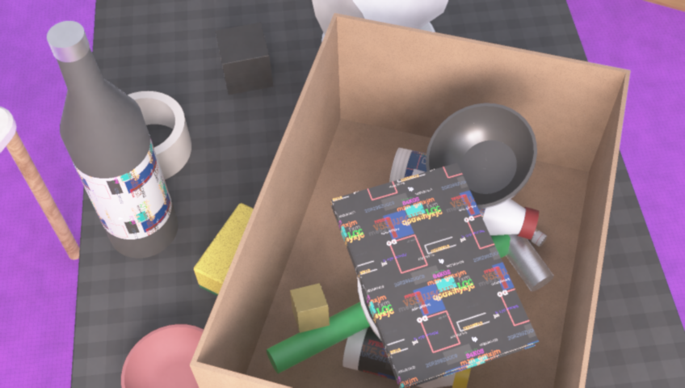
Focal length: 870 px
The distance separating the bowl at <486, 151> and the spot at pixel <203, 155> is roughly 34.3 cm.
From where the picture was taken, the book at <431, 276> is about 75.9 cm away.
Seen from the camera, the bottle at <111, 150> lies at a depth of 78.4 cm.
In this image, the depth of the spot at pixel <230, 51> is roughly 102.7 cm.
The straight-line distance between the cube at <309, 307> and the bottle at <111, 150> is 22.7 cm.
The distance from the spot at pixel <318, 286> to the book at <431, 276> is 11.3 cm.
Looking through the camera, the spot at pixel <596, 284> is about 72.0 cm away.
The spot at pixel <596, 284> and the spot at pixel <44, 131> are 166.0 cm apart.
